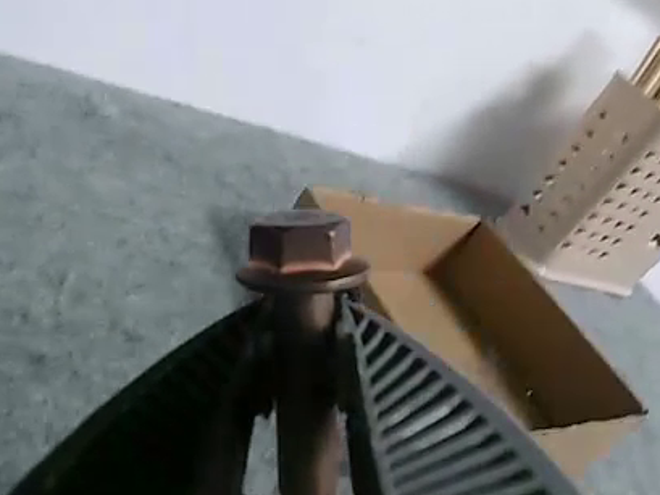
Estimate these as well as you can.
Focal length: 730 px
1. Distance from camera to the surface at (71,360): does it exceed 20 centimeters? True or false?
true
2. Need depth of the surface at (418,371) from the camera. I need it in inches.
about 4.1 inches
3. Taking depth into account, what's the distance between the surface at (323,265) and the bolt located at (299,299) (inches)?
about 0.3 inches
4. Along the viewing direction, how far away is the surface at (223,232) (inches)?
about 15.6 inches
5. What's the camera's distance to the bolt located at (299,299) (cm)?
about 11.1 centimeters
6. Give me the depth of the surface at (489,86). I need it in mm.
about 590 millimeters
